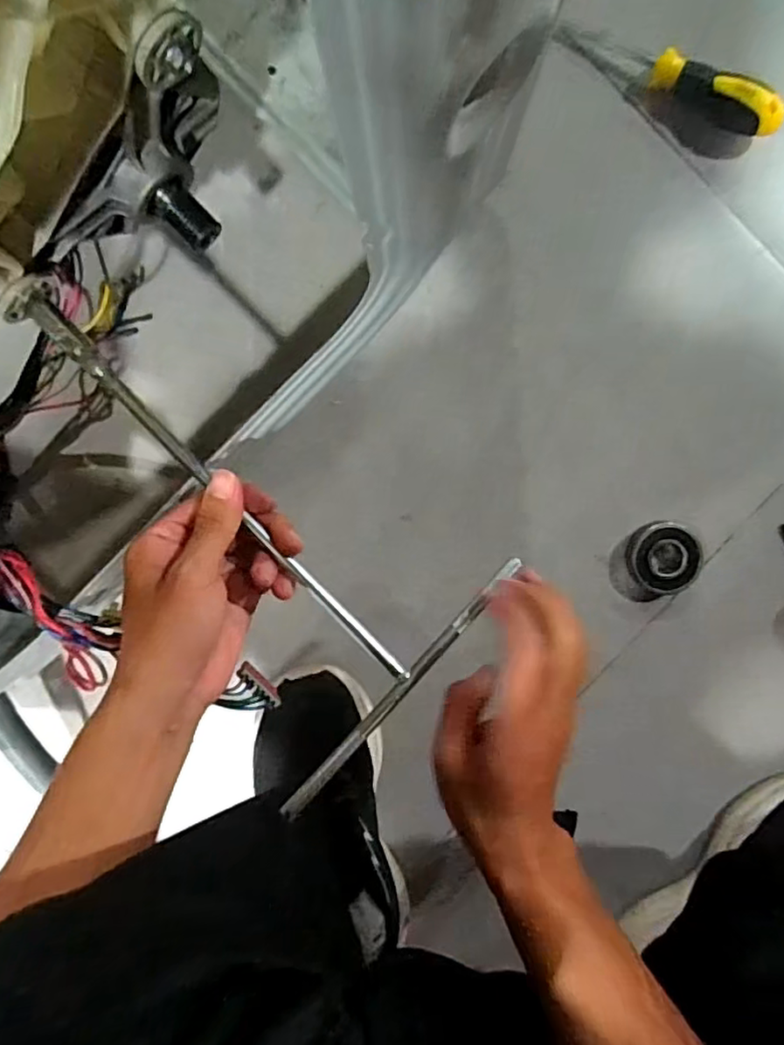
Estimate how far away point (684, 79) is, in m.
0.441
